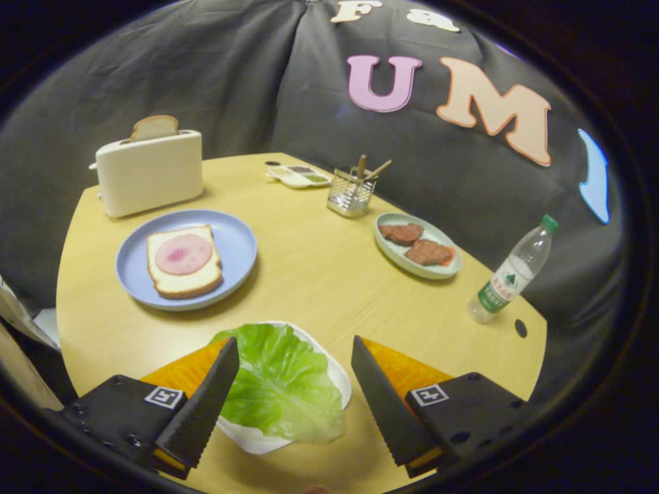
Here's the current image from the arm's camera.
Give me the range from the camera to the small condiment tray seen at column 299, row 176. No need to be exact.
60 centimeters
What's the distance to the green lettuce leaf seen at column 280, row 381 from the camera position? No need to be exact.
17 centimeters
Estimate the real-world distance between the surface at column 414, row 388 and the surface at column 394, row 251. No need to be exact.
31 centimeters
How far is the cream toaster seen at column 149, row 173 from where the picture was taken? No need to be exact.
29 centimeters
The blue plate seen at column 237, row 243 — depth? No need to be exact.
32 centimeters
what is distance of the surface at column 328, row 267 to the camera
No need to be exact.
35 centimeters
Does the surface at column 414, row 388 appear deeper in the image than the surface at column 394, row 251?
No
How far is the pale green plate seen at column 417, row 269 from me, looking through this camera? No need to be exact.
36 centimeters
